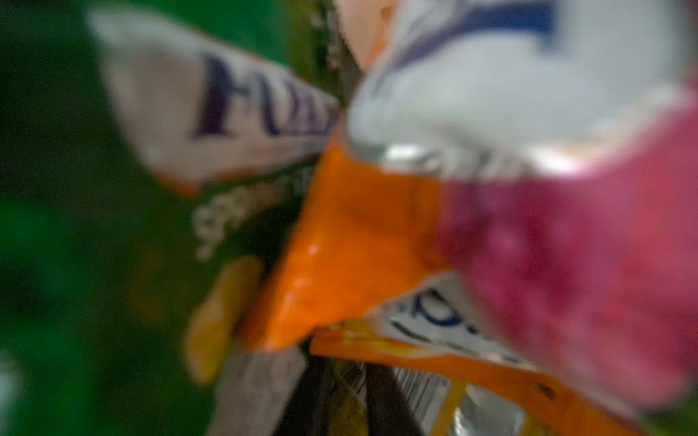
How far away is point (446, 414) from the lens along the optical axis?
91mm

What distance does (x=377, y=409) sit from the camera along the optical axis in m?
0.064

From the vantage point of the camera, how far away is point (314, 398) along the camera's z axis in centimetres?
6.7

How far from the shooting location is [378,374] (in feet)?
0.242

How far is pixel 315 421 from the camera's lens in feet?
0.220
